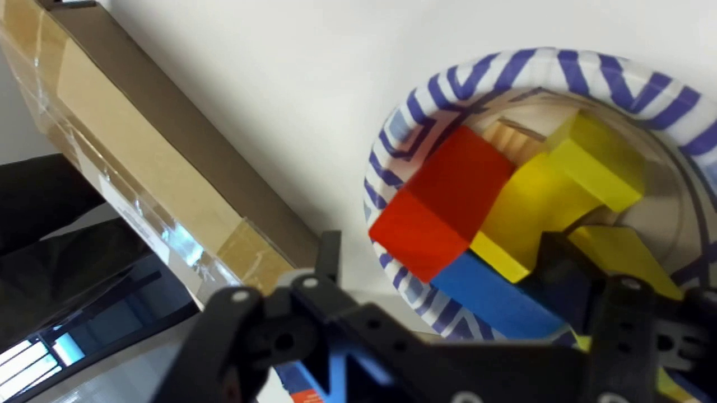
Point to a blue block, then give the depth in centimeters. (x=493, y=296), 17.0 cm
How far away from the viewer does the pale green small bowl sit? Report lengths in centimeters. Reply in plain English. I don't see the pale green small bowl anywhere in the frame.
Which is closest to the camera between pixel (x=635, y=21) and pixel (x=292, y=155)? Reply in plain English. Looks like pixel (x=635, y=21).
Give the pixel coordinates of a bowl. (x=571, y=68)
